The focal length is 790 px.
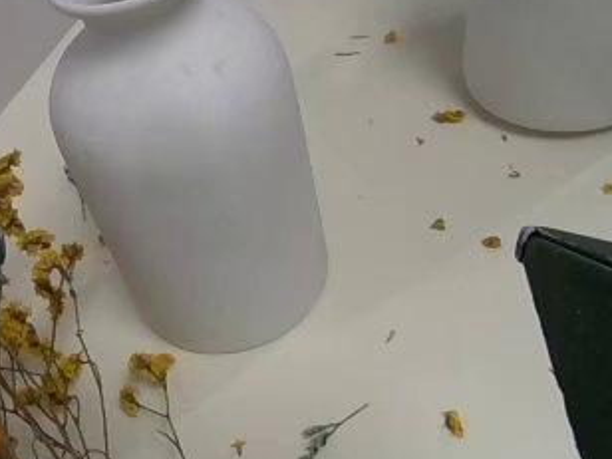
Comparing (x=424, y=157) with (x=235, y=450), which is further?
(x=424, y=157)

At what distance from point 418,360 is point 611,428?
0.179m

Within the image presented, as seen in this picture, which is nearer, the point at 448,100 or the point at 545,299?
the point at 545,299

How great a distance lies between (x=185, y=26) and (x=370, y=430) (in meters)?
0.137

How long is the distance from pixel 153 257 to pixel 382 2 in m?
0.215

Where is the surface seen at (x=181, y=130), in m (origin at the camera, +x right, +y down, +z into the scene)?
(-0.035, -0.028, 0.215)

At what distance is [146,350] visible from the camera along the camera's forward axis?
0.283 metres

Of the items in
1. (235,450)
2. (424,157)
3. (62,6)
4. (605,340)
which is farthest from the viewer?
(424,157)

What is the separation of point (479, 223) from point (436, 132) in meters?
0.052

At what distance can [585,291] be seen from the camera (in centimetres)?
9.4

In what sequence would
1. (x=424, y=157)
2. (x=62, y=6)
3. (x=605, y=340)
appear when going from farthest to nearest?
(x=424, y=157)
(x=62, y=6)
(x=605, y=340)

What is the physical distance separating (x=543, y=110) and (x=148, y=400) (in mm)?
185

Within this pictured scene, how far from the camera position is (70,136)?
0.219m

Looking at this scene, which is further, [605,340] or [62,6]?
[62,6]

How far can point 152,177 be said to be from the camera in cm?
22.2

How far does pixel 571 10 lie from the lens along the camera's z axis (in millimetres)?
286

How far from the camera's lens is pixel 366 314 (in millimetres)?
283

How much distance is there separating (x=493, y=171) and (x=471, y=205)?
0.062ft

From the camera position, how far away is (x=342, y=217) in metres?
0.315

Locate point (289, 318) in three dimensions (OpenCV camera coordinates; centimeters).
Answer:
(-0.7, 3.1, 28.0)

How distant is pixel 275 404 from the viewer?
264 mm

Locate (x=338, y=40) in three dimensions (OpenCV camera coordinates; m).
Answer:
(0.015, -0.093, 0.388)

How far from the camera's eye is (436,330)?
0.902ft
